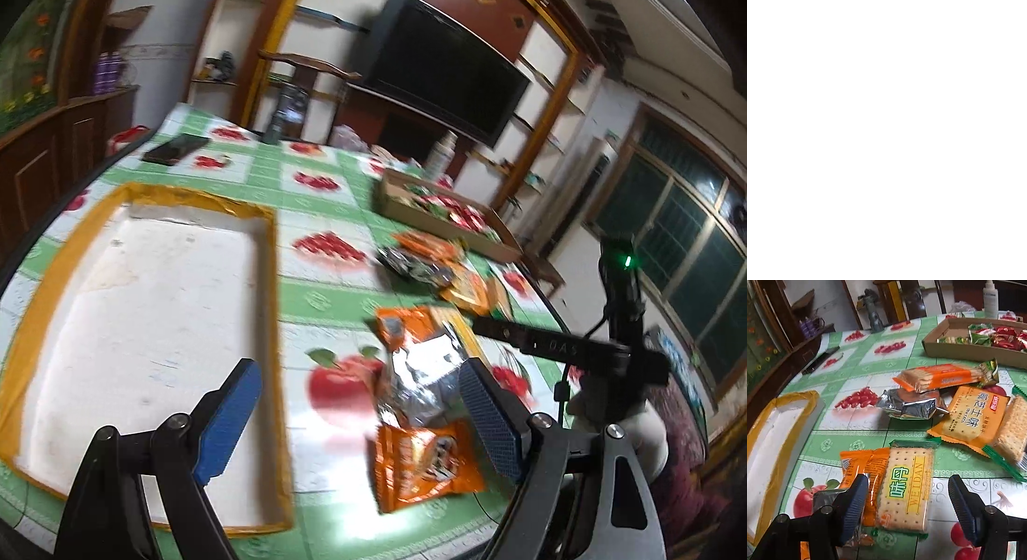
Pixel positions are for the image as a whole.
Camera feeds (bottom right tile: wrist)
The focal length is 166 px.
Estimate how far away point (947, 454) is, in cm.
17.8
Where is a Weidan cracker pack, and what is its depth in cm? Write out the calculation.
Position in the image: (906, 487)
Endpoints: (883, 480), (931, 486)
Apparent size = sqrt((931 - 883)^2 + (486 - 480)^2) = 48 px
Real size ≈ 4.5 cm
Distance = focal length * real size / apparent size = 166 * 4.5 / 48 = 15.6 cm
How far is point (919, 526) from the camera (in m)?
0.123
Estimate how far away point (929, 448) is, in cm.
16.6
